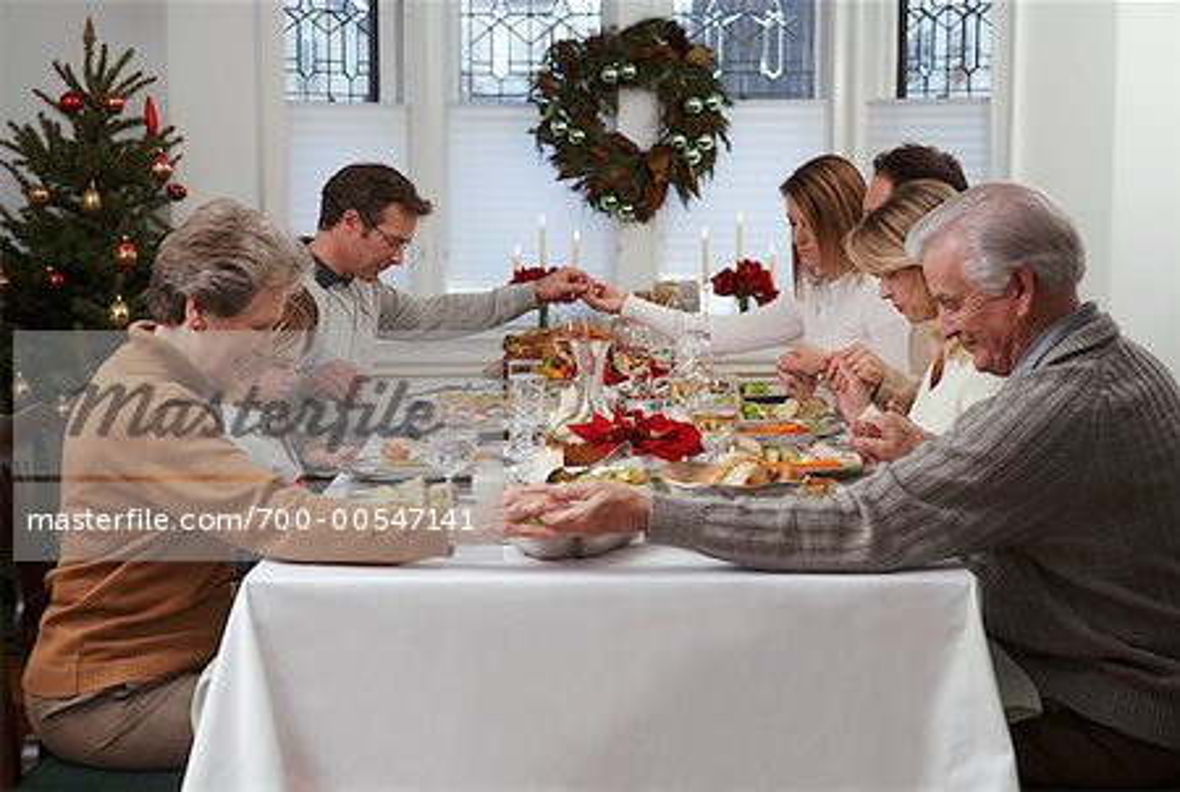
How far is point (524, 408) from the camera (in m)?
3.021
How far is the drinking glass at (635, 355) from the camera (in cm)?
405.5
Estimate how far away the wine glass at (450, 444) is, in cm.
249.2
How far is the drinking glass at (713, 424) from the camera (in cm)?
311.9
